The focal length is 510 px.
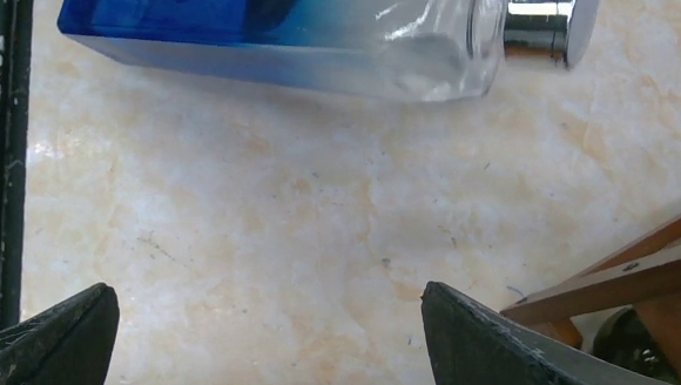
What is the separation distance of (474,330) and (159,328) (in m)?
0.280

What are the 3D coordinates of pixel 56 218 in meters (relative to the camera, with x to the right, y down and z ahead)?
(-0.209, 0.019, 0.351)

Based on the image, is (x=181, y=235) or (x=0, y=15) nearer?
(x=181, y=235)

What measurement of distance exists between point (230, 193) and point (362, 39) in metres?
0.210

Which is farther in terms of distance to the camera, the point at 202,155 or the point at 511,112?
the point at 511,112

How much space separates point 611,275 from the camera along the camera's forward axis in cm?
28.2

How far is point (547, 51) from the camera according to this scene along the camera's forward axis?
7.81 inches

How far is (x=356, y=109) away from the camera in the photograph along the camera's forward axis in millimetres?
426

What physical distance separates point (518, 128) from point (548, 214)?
0.251 feet

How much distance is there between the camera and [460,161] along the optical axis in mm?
425

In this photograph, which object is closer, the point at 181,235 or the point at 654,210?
the point at 181,235

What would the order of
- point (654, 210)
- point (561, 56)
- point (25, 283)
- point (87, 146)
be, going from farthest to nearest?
point (654, 210) > point (87, 146) > point (25, 283) > point (561, 56)

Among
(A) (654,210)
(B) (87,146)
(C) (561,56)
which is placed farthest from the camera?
(A) (654,210)

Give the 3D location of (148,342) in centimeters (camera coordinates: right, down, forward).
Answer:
(-13.3, 10.3, 33.3)

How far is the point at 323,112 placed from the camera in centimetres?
42.0

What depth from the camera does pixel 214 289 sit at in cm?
35.3

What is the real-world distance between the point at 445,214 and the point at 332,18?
0.764 ft

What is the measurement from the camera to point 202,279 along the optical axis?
0.355 metres

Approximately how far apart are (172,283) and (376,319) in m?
0.149

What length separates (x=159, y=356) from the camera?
330mm

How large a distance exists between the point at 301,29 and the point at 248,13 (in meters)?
0.033

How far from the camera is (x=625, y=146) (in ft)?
1.497

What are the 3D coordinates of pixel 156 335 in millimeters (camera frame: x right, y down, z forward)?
(-128, 99, 335)
